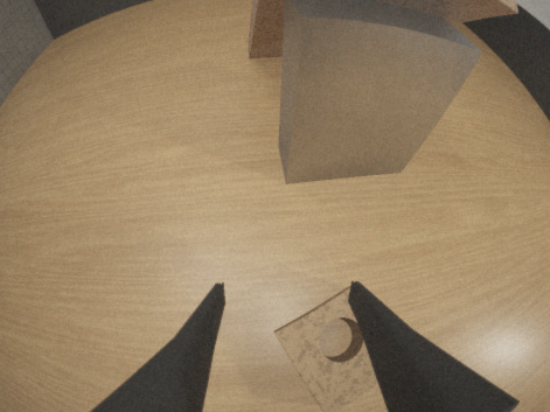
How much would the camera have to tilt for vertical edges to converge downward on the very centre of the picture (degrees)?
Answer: 25°.
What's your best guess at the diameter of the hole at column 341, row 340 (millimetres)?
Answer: 27 mm.
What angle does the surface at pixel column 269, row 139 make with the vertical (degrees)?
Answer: 90°.
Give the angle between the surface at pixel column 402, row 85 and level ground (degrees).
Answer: 90°.
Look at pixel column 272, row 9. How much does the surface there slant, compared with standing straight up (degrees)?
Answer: 49°.
